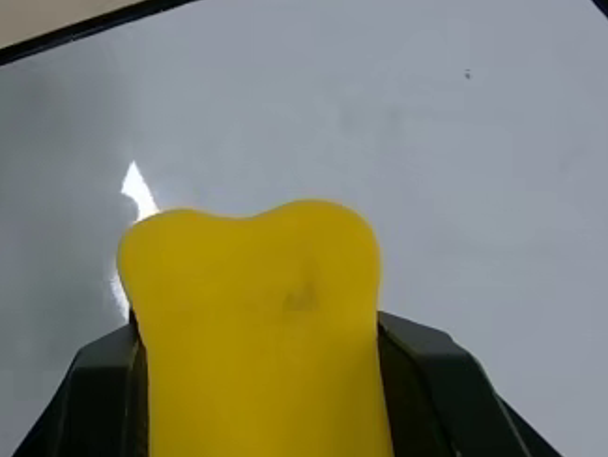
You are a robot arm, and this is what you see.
the point at x=451, y=32 distance to camera - 18.8 cm.
the point at x=208, y=289 camera distance - 9.1 cm.
camera-nearest of the point at x=429, y=100 and the point at x=225, y=326 - The point at x=225, y=326.
shallower of the point at x=206, y=302 and the point at x=130, y=128 - The point at x=206, y=302.
distance between the point at x=451, y=32 and the point at x=429, y=100 - 2.1 cm.
